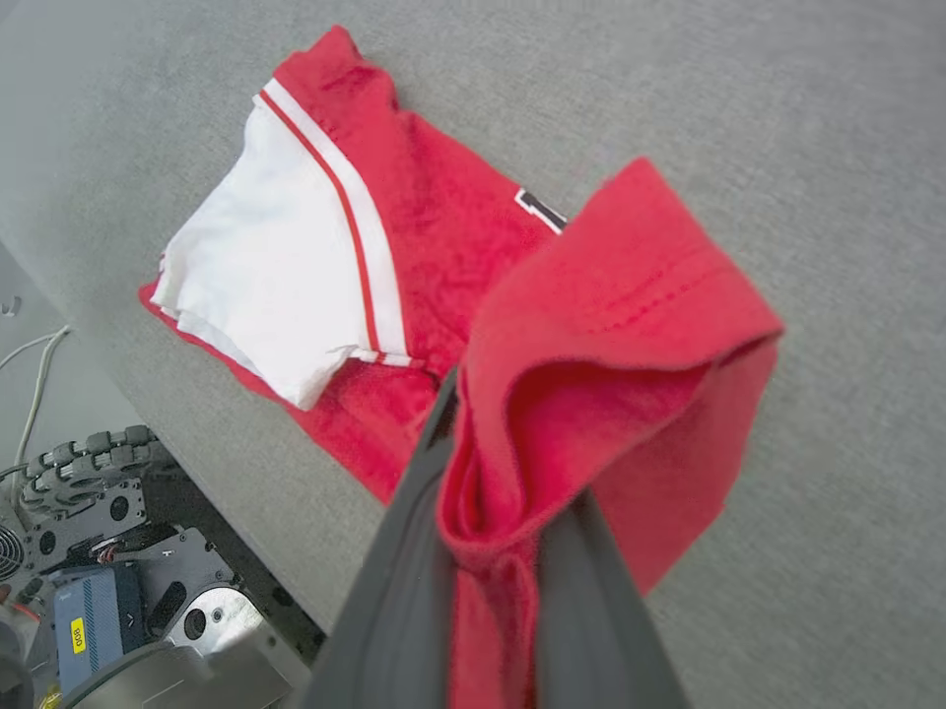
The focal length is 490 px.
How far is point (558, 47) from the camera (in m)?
0.249
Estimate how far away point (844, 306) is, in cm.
18.5
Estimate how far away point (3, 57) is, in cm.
40.9
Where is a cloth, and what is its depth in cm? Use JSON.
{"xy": [359, 229], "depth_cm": 22.4}
